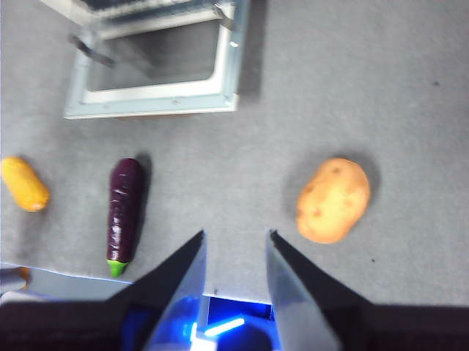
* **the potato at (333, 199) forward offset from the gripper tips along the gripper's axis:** 18.0 centimetres
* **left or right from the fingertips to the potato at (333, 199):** Right
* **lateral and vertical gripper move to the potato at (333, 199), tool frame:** Right 9.3 centimetres, down 6.9 centimetres
